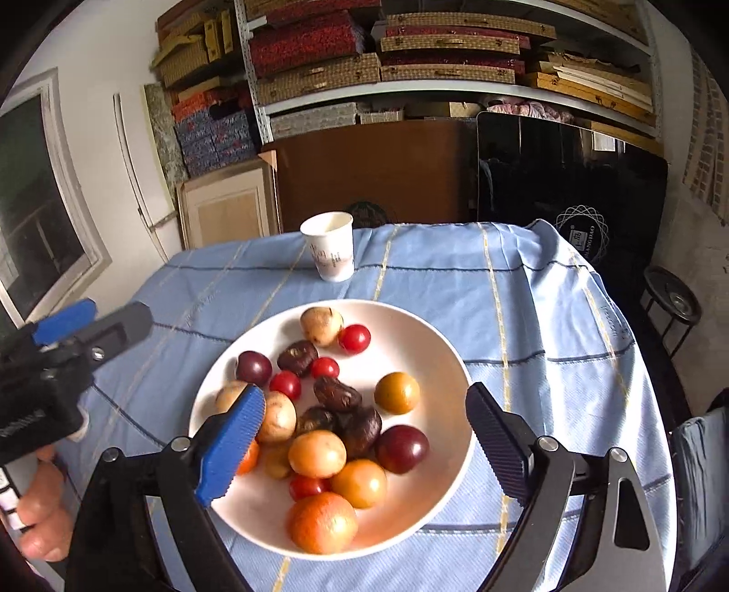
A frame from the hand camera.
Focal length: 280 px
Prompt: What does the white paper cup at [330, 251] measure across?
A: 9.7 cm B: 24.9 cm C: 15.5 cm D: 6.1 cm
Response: D

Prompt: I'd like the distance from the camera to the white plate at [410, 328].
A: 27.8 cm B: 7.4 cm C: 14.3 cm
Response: A

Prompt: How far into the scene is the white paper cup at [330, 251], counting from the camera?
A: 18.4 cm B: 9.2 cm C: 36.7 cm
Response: C

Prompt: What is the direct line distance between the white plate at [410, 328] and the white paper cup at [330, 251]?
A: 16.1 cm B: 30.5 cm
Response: A

